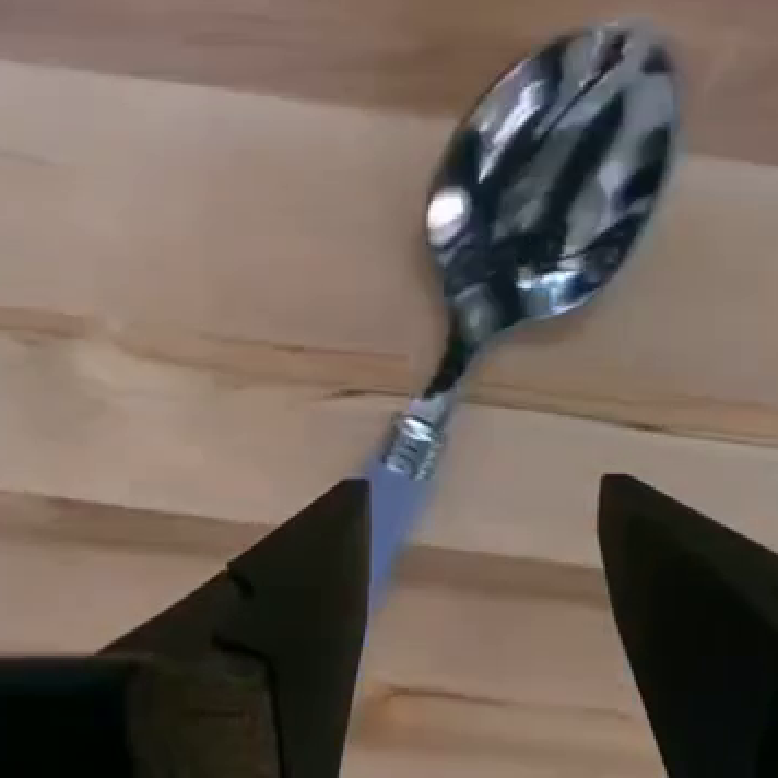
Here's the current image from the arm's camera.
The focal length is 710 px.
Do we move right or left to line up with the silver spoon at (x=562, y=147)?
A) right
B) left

A) right

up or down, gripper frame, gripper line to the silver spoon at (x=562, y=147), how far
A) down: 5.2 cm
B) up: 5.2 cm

B) up: 5.2 cm

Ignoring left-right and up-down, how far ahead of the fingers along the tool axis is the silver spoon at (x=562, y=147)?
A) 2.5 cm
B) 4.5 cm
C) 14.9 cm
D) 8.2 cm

A) 2.5 cm

